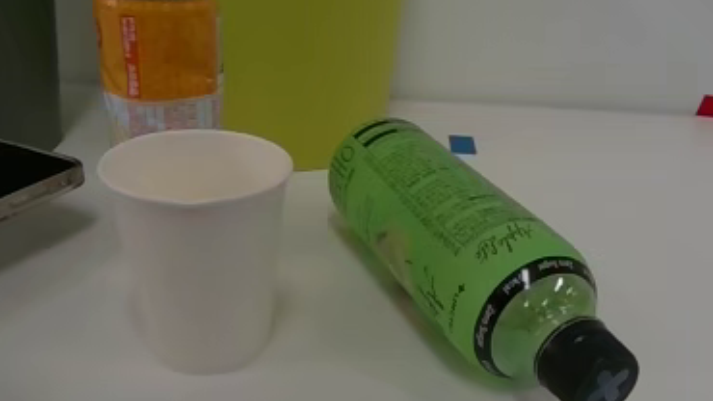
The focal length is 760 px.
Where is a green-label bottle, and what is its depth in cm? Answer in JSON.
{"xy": [496, 282], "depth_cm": 28.4}
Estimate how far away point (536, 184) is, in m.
0.506
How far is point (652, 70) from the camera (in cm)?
64.3
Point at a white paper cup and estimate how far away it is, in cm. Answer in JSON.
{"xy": [201, 236], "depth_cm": 26.6}
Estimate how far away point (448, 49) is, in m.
0.625
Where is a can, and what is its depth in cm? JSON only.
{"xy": [158, 51], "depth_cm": 31.2}
